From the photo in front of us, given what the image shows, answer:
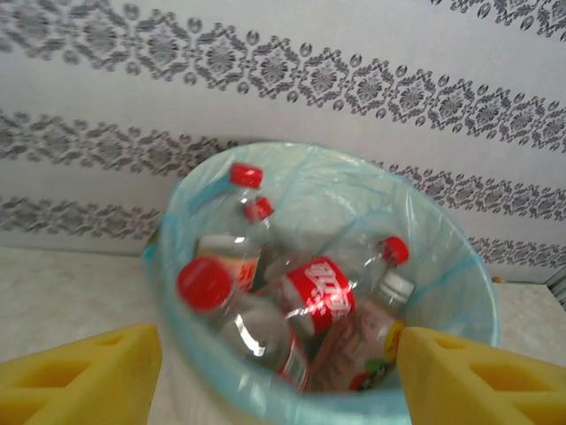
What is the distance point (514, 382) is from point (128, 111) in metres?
0.426

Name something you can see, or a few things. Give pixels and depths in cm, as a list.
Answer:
- bin (461,300): 28.3 cm

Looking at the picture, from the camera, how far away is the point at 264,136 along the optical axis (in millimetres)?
449

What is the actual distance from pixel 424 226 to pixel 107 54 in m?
0.366

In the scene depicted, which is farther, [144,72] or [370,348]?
[144,72]

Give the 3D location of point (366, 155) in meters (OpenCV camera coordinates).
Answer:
(0.126, -0.085, 0.491)

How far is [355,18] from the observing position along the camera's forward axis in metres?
0.363

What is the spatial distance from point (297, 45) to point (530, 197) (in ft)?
1.624

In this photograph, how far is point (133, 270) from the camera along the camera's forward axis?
0.549 m

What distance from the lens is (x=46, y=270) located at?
512 mm

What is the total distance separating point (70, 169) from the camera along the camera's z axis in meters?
0.444

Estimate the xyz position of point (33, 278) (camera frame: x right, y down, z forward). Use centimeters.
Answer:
(-35.3, 9.1, 49.9)

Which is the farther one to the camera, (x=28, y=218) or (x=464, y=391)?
(x=28, y=218)

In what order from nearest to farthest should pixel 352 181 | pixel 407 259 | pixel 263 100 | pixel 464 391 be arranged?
pixel 464 391, pixel 407 259, pixel 352 181, pixel 263 100

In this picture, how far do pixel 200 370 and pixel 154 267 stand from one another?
0.250ft

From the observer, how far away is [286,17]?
354 millimetres

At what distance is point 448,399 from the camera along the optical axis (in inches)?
2.71

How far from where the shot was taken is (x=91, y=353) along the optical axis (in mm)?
73
